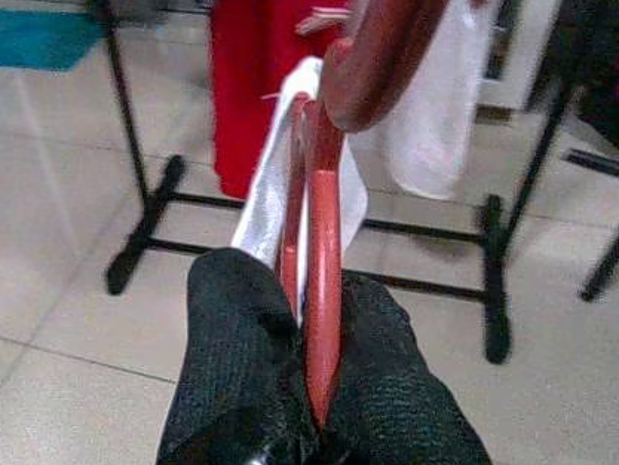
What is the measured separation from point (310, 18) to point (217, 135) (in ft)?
1.12

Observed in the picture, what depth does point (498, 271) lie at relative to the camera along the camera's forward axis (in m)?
1.04

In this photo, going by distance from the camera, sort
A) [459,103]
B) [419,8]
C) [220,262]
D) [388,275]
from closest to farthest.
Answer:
[419,8] → [220,262] → [459,103] → [388,275]

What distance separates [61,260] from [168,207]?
233 millimetres

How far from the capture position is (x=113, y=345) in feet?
3.12

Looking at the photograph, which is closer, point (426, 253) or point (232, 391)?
point (232, 391)

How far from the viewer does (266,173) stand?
140 mm

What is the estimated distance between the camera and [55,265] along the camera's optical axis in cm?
107.5

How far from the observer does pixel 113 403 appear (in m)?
0.88

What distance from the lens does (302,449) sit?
5.9 centimetres

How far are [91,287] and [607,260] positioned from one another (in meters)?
0.86

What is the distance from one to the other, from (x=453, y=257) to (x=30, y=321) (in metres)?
0.76

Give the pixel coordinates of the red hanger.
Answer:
[321, 290]

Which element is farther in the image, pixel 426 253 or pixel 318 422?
pixel 426 253

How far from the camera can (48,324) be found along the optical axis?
98.0cm

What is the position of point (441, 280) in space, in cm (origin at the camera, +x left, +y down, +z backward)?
(-23.0, 8.4, -107.5)

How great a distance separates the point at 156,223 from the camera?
1.13 m

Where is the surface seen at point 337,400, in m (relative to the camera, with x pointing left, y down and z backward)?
(-0.003, 0.018, -0.065)
